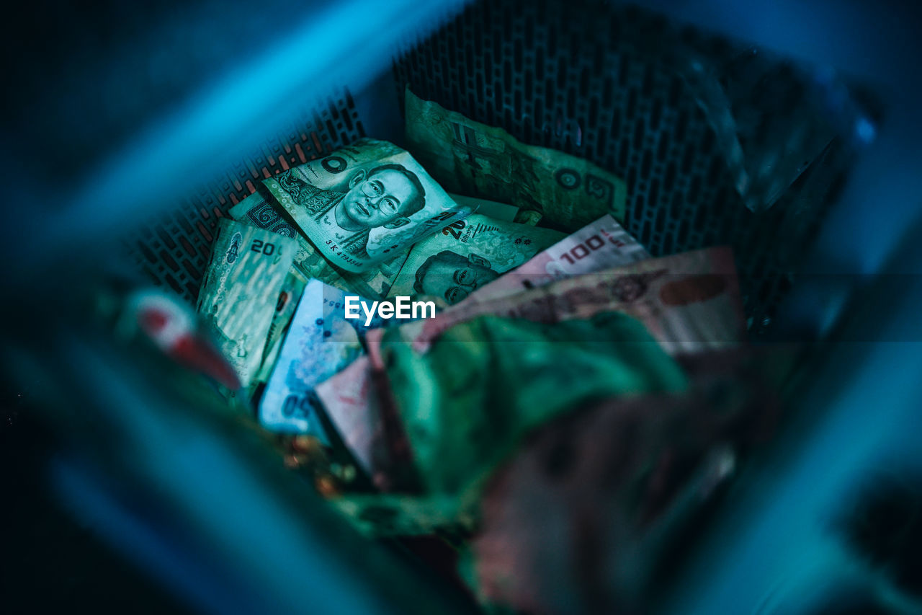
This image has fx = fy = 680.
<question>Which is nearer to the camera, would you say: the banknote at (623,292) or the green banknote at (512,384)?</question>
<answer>green banknote</answer>
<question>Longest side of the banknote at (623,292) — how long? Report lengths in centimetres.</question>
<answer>15.7</answer>
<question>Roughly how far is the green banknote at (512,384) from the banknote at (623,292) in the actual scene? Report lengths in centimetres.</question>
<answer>9.0</answer>
